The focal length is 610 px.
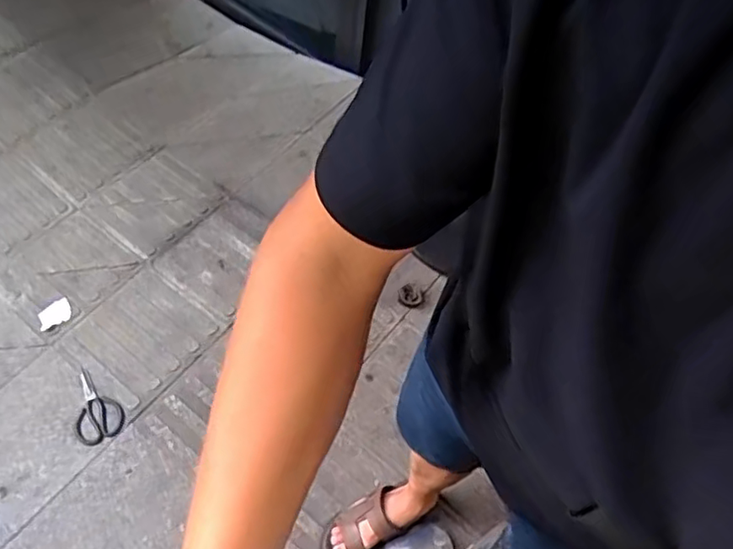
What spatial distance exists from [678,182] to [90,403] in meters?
1.357

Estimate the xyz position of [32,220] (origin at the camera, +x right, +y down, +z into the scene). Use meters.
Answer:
(-0.878, -0.143, 1.609)

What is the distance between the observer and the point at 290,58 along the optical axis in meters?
2.078

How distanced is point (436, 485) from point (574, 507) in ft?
2.417

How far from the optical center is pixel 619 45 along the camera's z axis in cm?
20.9

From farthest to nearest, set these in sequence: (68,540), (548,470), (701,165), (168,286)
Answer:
(168,286) > (68,540) > (548,470) > (701,165)

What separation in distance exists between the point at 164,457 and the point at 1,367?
43.7 centimetres

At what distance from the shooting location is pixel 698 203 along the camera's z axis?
216 millimetres

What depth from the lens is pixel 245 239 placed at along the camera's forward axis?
61.89 inches

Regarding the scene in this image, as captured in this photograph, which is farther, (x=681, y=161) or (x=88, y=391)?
(x=88, y=391)

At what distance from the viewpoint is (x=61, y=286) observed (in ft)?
4.906

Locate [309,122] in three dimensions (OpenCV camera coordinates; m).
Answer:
(-0.170, -0.454, 1.826)

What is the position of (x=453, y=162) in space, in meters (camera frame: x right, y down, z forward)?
(0.039, -0.050, 0.275)

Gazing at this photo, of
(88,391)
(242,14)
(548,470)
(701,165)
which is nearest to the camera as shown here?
(701,165)

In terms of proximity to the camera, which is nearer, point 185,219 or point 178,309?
point 178,309

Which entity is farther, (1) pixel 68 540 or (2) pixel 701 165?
(1) pixel 68 540

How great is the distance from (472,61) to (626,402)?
0.170 metres

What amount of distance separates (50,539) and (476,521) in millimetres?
853

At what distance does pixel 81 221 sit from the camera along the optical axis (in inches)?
64.09

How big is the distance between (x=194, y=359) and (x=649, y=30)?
1322 mm

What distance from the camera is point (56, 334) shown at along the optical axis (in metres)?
1.427

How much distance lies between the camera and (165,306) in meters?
1.475

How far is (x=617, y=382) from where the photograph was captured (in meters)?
0.281
